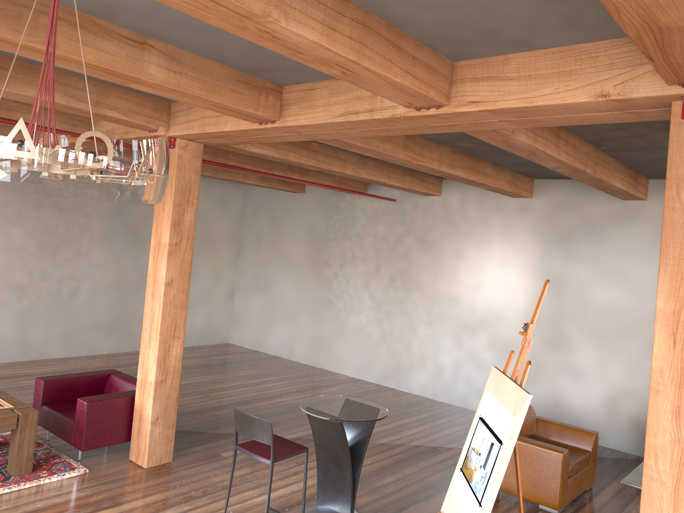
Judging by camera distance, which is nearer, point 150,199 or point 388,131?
point 150,199

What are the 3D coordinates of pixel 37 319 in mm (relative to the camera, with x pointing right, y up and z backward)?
(-4733, -1407, -9204)

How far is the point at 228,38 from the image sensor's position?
3.52 meters

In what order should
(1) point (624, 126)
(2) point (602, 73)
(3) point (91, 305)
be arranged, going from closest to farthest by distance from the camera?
(2) point (602, 73) < (1) point (624, 126) < (3) point (91, 305)

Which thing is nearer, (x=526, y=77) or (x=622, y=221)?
(x=526, y=77)

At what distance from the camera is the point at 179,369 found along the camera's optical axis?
5.68 metres

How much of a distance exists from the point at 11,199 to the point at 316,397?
249 inches

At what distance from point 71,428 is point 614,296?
6388 mm

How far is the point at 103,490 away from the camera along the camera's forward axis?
4.94m

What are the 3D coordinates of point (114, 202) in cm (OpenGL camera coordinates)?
(-387, 45, -1007)

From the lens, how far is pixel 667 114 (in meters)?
3.16

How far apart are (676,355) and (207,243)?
9.77 m

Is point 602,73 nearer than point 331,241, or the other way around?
point 602,73

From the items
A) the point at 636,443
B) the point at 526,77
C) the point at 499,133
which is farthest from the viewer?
the point at 636,443

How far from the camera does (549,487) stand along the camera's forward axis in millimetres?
5318

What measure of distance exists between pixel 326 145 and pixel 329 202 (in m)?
3.66

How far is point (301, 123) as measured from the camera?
14.3ft

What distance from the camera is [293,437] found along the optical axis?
22.1ft

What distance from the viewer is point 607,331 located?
7.54m

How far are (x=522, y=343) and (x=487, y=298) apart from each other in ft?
17.6

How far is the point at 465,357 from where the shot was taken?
8.77 m

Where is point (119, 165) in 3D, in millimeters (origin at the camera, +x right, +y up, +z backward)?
(-639, 181, -1698)

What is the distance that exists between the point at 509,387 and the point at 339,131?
2234 mm
